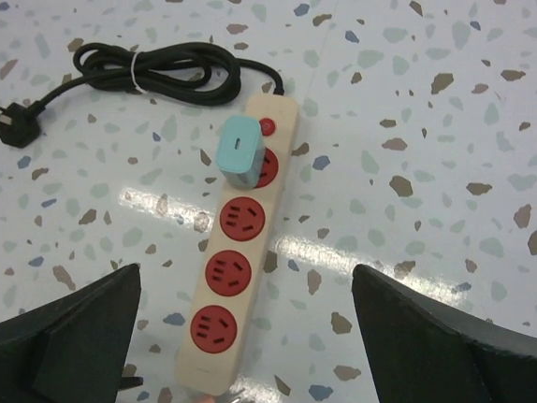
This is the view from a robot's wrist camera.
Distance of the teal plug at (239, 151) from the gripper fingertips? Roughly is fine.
I'd put it at 13 centimeters.
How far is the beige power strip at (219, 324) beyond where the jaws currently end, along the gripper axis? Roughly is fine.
It's 4 centimeters.
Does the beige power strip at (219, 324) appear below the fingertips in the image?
Yes.
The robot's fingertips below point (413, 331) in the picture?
No.
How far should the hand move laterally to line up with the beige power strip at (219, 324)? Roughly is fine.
Should be 2 centimeters to the left.
